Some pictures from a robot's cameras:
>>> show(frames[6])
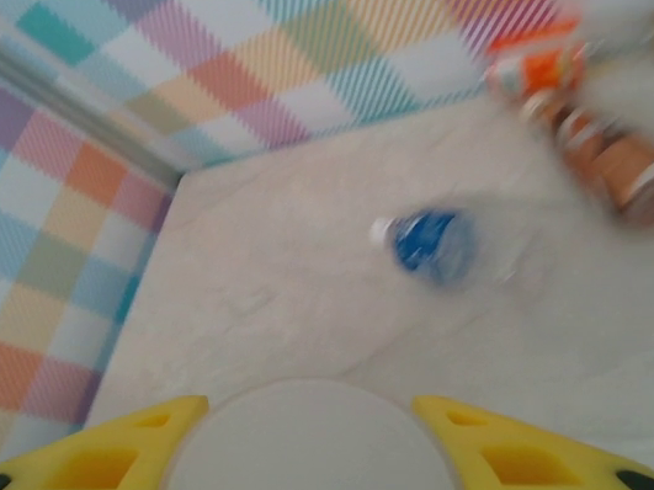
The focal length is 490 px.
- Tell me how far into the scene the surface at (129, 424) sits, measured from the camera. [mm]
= 77
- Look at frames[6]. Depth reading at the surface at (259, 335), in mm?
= 573
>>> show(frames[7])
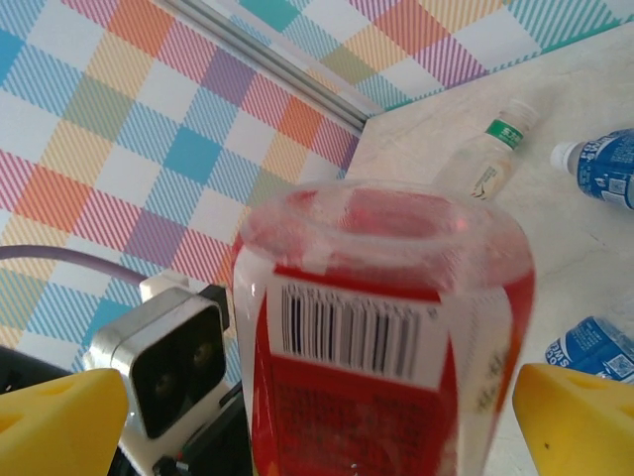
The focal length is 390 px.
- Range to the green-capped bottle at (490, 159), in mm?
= 463
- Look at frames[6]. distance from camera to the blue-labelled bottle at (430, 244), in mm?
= 416
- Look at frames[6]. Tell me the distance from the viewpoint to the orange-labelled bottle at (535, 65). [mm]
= 448
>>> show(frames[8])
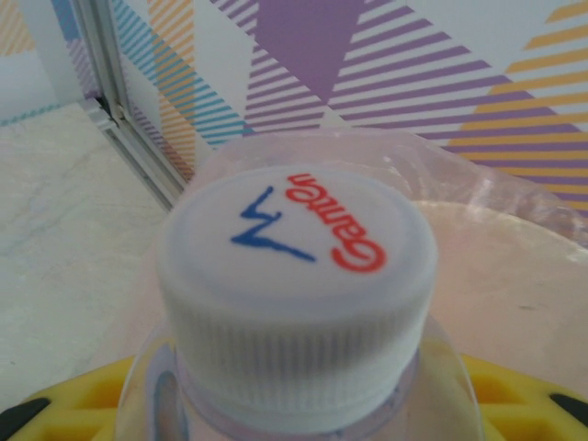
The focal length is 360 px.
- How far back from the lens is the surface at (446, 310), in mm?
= 185
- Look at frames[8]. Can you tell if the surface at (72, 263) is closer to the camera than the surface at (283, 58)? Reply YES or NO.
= NO
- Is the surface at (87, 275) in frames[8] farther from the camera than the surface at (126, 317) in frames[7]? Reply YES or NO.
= YES
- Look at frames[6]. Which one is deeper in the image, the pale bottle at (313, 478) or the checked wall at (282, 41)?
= checked wall
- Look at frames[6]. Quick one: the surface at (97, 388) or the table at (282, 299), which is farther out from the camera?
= surface at (97, 388)
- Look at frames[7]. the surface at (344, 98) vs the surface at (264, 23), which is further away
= surface at (344, 98)
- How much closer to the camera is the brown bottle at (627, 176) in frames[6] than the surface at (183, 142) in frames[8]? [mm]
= 174
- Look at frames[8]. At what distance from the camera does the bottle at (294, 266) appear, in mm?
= 60
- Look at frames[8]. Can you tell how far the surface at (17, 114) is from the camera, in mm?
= 515
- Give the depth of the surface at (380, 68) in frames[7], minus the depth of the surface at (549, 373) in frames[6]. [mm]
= 330
